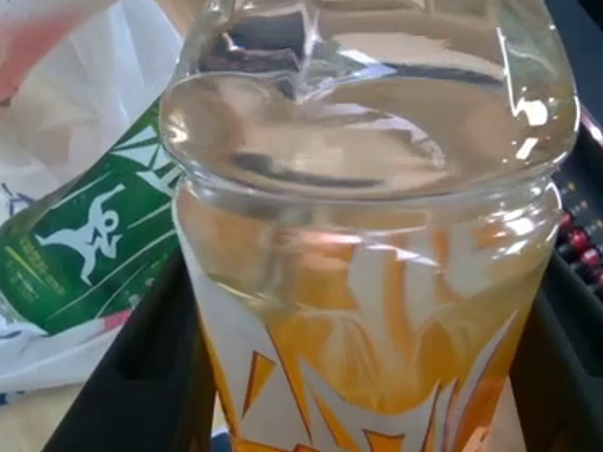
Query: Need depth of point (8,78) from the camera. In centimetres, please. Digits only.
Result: 26.8
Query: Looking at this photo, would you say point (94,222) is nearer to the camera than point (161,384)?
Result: no
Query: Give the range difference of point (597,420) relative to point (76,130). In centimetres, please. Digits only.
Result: -30.3
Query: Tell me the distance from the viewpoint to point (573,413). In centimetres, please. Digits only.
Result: 7.7
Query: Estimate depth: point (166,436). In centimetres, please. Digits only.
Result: 7.0
